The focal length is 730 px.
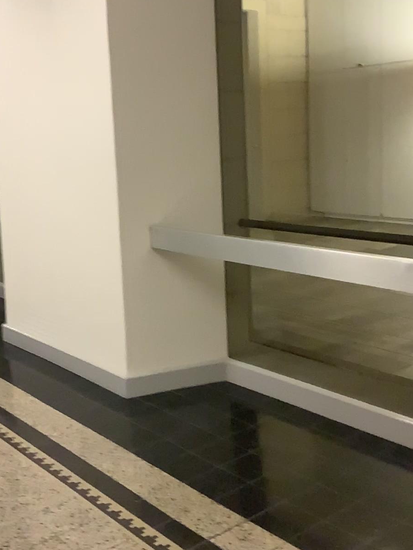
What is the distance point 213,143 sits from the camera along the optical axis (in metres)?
4.12

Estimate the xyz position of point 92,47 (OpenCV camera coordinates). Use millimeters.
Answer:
(-623, -1247, 3905)

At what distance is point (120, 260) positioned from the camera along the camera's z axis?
4057 millimetres

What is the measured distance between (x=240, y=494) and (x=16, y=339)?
8.07 feet

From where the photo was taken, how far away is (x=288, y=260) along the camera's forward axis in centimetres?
328

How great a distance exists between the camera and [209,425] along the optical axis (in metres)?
3.72

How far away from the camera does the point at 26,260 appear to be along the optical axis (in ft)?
16.0

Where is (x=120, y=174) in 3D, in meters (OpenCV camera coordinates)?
(-0.47, -0.55, 3.98)

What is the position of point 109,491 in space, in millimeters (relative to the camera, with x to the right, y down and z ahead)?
(-403, 895, 3097)

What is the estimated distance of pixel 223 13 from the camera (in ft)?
13.2

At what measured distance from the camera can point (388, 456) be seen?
10.9ft

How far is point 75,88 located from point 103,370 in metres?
1.66

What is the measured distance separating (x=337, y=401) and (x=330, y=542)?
1100 millimetres

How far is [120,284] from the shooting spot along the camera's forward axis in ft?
13.4

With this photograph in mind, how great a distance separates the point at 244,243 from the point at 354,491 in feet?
3.87

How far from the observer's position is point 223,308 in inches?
173

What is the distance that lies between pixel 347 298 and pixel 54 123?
6.89ft
